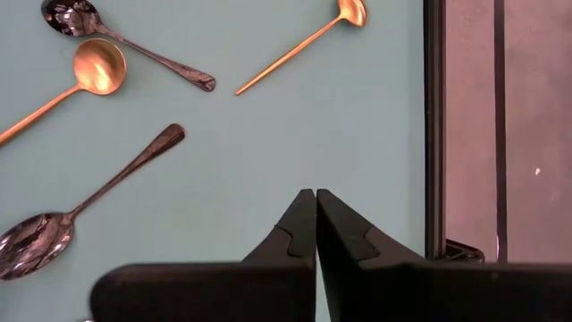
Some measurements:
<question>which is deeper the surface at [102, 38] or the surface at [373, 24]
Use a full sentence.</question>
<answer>Of the surface at [102, 38] and the surface at [373, 24], the one with the larger depth is the surface at [373, 24].</answer>
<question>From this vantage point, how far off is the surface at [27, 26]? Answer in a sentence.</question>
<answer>The camera's distance to the surface at [27, 26] comes out to 0.270 meters.</answer>
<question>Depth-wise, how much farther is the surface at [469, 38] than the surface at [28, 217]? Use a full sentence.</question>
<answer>In this image, the surface at [469, 38] is behind the surface at [28, 217] by roughly 1.197 meters.</answer>
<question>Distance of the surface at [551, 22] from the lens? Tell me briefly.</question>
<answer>The depth of the surface at [551, 22] is 1.638 meters.</answer>
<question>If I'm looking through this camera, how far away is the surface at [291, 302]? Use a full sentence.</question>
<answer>In camera coordinates, the surface at [291, 302] has a depth of 0.037 meters.</answer>
